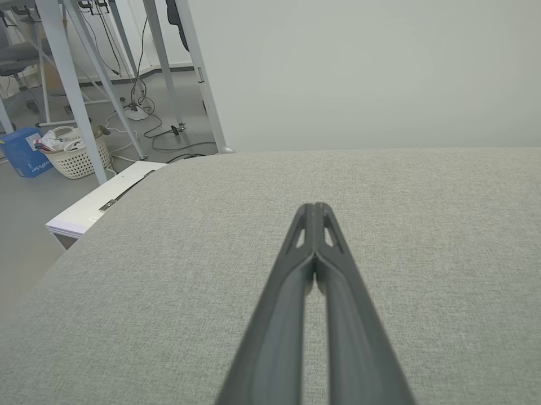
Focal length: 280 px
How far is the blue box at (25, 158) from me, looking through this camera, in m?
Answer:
1.43 metres.
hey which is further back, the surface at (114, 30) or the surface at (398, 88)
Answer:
The surface at (114, 30).
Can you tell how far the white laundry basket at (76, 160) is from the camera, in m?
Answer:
1.33 metres.
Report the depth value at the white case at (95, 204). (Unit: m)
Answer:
0.81 metres.
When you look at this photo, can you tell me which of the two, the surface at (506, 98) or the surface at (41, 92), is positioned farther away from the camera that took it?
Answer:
The surface at (41, 92).
